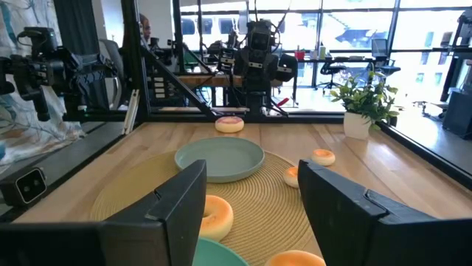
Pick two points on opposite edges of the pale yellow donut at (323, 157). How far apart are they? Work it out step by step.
True size: about 4.3 cm
Edges: (313, 153), (334, 160)
Size in pixels = sqrt((334 - 313)^2 + (160 - 153)^2) = 22 px
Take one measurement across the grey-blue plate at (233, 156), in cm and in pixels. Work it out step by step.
True size: about 17.8 cm
Edges: (175, 159), (262, 159)
Size in pixels = 262 - 175 = 87 px
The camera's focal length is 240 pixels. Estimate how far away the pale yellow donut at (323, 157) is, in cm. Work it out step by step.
Distance = focal length * true size / size in pixels = 240 * 4.3 / 22 = 46.9 cm
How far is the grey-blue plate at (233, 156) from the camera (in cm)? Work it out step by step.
Distance = focal length * true size / size in pixels = 240 * 17.8 / 87 = 49.1 cm
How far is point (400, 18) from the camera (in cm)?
385.3
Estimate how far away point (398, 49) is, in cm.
395.8
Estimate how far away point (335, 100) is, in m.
0.658
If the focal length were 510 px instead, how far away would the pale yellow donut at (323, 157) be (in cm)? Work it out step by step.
Distance = focal length * true size / size in pixels = 510 * 4.3 / 22 = 99.7 cm
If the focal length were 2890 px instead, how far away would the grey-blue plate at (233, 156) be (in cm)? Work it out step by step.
Distance = focal length * true size / size in pixels = 2890 * 17.8 / 87 = 591.3 cm
